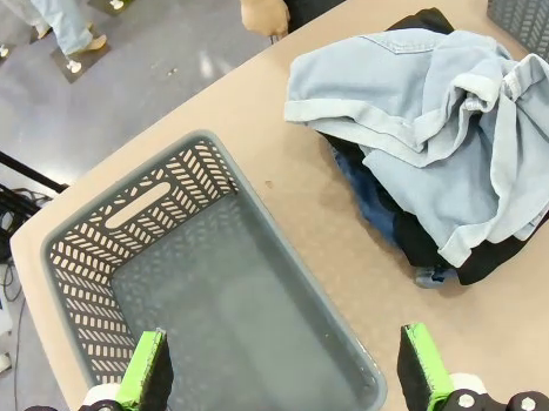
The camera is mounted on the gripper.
Of the spot at x=147, y=46 and the empty grey lattice basket @ x=100, y=258, the one in front from the camera's view is the empty grey lattice basket @ x=100, y=258.
The image puts the spot at x=457, y=27 at a depth of 548 mm.
The camera is separated from the spot at x=29, y=164 by 1813 mm.
The range from the camera to the spot at x=490, y=139 is 342 mm.
The spot at x=399, y=59 has a depth from the camera of 403 mm.
Measured from the camera, the spot at x=340, y=375 is 413 mm away.
